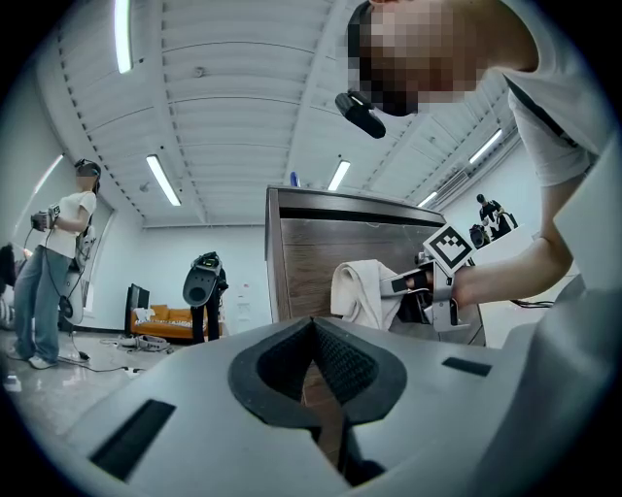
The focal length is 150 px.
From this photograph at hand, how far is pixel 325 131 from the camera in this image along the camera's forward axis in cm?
203.2

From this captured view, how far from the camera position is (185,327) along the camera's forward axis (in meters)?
1.786

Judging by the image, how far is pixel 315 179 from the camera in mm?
2945

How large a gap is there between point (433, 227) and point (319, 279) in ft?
1.786

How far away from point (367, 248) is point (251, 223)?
12.188 feet

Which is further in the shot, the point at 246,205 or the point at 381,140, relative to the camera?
the point at 246,205

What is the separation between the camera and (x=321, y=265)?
10.81 inches

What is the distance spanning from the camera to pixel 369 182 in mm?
3199

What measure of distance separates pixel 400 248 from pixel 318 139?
254.9 centimetres

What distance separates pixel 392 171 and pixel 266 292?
3.993 m

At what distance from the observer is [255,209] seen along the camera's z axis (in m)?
3.473

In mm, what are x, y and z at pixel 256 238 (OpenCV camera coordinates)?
(-1385, -207, 3612)

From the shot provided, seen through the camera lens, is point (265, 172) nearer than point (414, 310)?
No

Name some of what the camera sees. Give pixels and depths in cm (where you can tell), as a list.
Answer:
- person (53, 261)
- cabinet (321, 261): 27.8 cm
- dark machine (202, 287)
- cloth (358, 294): 20.9 cm

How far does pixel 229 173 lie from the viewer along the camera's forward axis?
2.406 m

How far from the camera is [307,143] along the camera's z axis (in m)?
2.190

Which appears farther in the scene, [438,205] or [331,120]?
[438,205]

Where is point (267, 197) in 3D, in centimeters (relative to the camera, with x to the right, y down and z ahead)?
(-10.1, -11.6, 33.0)
